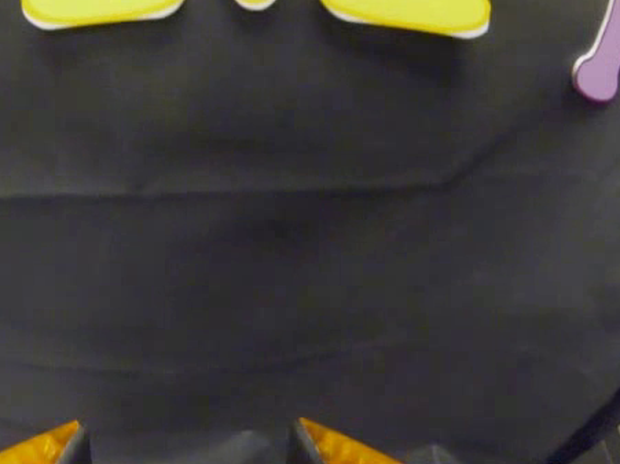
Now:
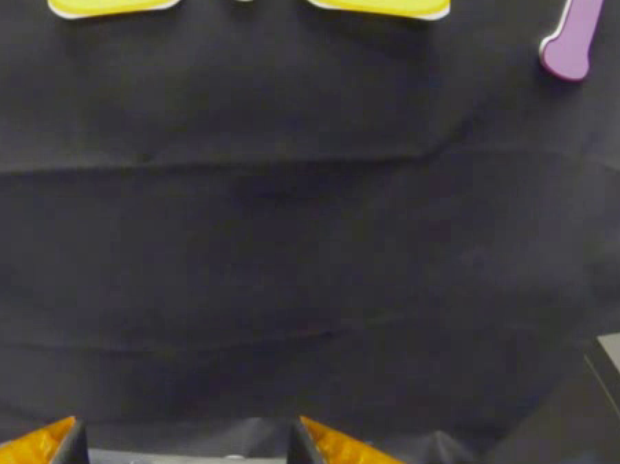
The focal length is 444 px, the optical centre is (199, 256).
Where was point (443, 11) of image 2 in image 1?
[481, 28]
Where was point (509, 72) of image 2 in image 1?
[539, 93]
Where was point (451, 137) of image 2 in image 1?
[473, 163]
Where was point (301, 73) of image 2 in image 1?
[317, 92]
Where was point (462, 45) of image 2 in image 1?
[494, 65]
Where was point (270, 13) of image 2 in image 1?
[284, 25]
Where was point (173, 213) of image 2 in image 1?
[169, 241]
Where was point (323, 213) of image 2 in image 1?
[331, 241]
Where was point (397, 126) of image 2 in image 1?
[418, 151]
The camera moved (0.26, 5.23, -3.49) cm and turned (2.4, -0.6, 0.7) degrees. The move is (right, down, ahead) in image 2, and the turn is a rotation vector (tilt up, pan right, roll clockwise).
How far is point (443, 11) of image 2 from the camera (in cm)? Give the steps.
In image 1: (481, 28)
Lens distortion: too large to triangulate
Depth by eye ≈ 30.2 cm
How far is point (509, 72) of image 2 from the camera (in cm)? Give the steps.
In image 1: (539, 93)
Lens distortion: too large to triangulate
Depth by eye ≈ 34.6 cm
